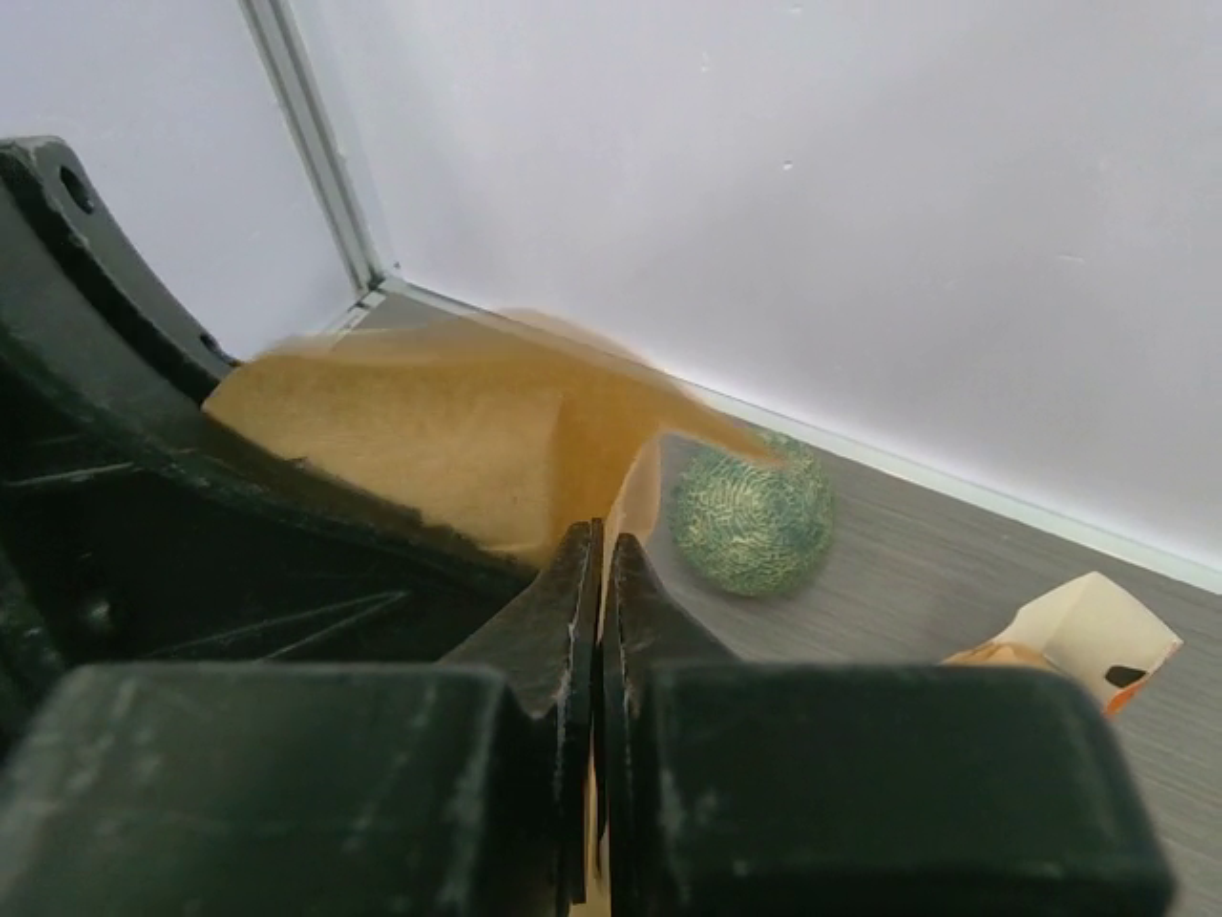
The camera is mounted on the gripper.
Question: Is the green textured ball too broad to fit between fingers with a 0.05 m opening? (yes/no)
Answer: Yes

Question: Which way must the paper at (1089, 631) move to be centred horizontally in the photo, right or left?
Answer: left

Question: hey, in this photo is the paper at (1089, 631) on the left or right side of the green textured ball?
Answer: right

